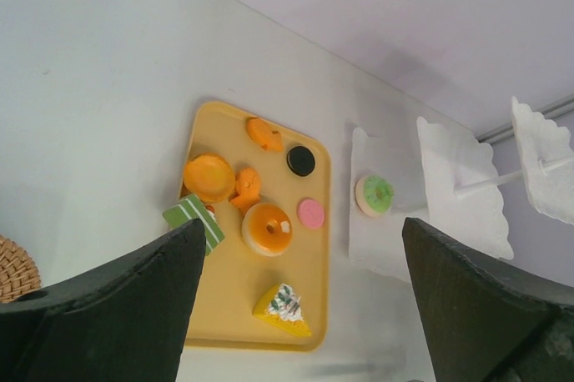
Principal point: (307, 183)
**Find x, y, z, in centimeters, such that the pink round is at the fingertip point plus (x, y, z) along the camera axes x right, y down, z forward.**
0.5, 2.3, 37.8

